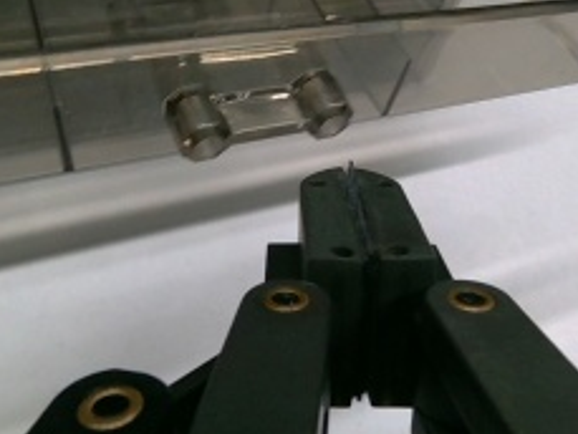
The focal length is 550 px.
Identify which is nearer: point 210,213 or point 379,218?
point 379,218

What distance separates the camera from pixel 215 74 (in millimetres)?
86

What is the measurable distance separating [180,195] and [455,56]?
10.9 centimetres

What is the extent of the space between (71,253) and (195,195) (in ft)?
0.142

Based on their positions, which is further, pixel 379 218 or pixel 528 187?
pixel 528 187

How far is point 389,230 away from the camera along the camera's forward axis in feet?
0.293

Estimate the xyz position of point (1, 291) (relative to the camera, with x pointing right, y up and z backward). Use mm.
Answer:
(-81, -21, -158)

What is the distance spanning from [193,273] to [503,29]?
11.2 centimetres

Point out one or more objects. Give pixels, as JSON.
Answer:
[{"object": "small clear latch", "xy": [261, 109]}]

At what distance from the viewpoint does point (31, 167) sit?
0.089 m

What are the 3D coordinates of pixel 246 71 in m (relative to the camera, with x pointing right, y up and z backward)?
(-0.007, 0.023, -0.087)

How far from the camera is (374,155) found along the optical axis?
21.3cm

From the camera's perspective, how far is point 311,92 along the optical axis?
0.091m

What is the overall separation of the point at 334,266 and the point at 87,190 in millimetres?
124

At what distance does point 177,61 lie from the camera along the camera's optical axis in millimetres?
81

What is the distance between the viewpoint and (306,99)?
91 millimetres

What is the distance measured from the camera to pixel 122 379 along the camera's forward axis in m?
0.065

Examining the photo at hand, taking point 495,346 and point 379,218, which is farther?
point 379,218
